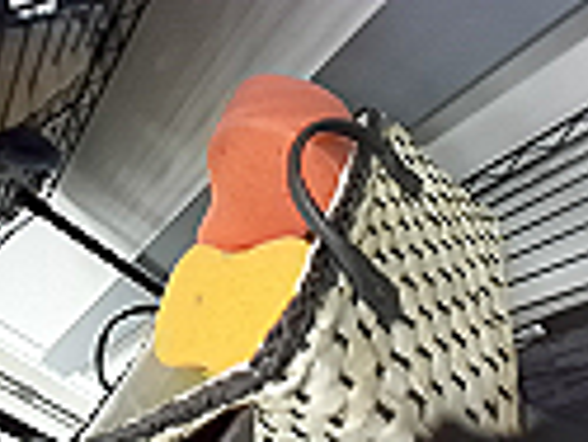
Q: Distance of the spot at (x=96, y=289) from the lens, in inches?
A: Somewhere near 42in.
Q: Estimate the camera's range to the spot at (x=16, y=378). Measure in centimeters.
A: I'd say 248cm.
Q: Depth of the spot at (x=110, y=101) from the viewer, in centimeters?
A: 68cm.
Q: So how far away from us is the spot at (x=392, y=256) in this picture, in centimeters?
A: About 26cm from the camera.
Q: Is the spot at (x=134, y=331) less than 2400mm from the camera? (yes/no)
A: Yes.
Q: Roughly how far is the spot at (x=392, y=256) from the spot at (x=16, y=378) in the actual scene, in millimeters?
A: They're about 2932mm apart.
